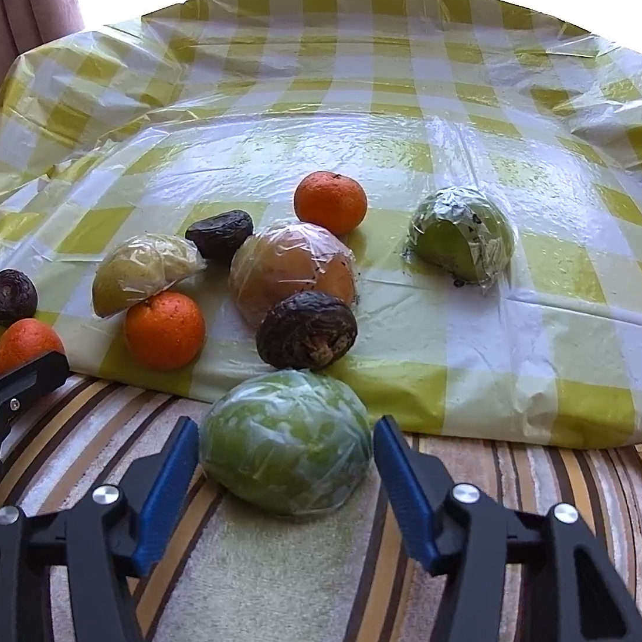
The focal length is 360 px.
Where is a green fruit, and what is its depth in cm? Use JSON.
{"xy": [287, 440], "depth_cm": 9.7}
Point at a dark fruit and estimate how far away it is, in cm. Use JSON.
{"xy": [310, 328], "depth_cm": 13.3}
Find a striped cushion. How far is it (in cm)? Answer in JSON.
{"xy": [258, 611], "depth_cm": 8.4}
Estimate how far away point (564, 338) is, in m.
0.146
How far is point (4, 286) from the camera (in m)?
0.191
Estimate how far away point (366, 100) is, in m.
0.346
